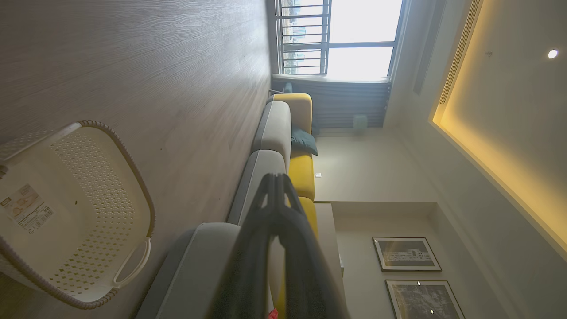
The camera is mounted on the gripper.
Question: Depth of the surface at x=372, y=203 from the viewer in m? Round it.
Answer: The depth is 2.5 m.

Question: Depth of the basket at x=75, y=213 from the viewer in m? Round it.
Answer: The depth is 0.5 m.

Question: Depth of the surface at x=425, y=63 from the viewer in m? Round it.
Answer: The depth is 3.3 m.

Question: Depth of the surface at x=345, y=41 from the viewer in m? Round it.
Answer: The depth is 3.5 m.

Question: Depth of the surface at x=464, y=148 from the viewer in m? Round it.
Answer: The depth is 2.5 m.

